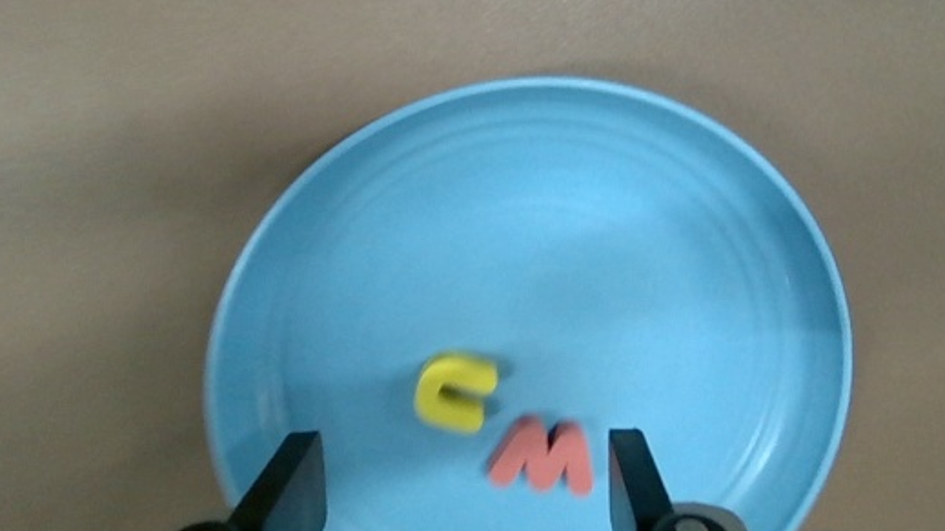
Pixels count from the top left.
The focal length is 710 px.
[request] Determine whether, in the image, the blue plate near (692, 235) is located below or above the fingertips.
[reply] above
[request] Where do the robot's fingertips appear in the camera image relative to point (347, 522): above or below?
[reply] above
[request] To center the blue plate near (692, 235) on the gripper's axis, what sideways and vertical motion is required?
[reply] right: 2.7in, then up: 1.6in
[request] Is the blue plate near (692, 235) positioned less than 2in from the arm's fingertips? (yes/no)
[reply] no
